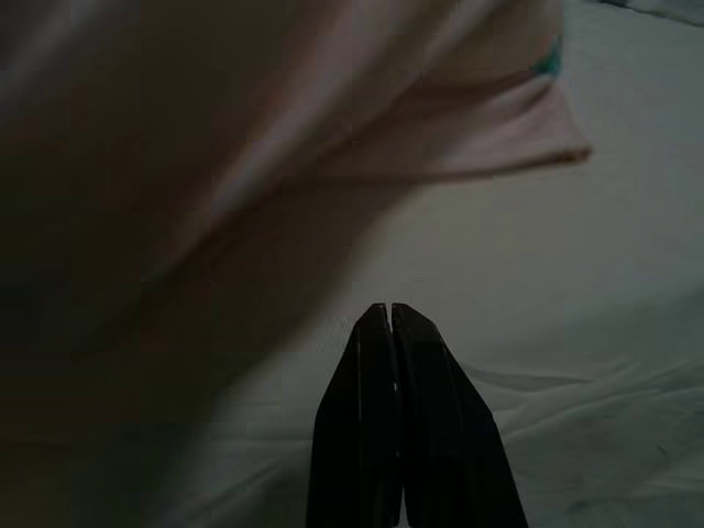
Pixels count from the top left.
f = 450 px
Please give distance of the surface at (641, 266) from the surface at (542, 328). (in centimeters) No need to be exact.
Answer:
6 cm
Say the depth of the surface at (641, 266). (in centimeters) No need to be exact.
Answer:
21 cm
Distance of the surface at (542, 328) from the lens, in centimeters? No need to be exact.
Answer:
19 cm
